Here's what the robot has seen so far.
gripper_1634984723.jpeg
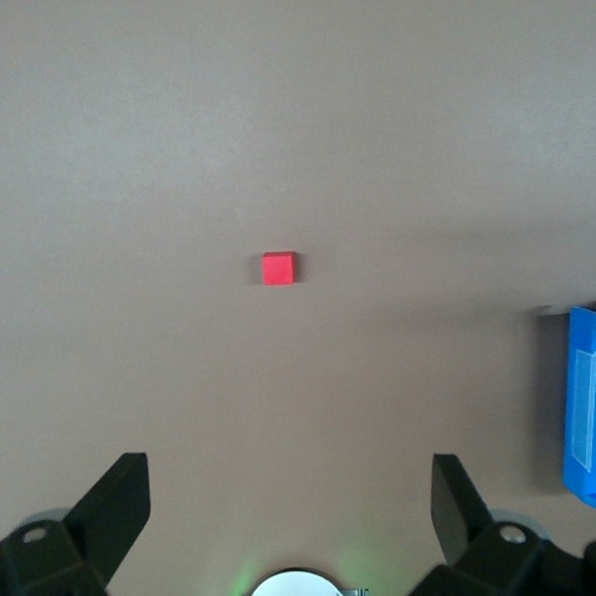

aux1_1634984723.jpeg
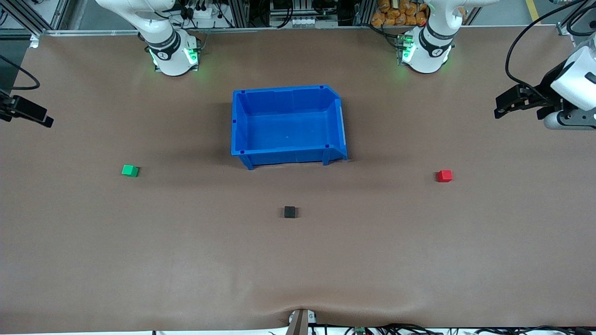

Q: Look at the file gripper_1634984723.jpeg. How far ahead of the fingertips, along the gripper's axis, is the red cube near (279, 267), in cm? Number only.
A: 41.0
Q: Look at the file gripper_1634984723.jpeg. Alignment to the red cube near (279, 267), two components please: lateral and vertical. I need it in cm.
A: left: 4.1 / up: 6.9
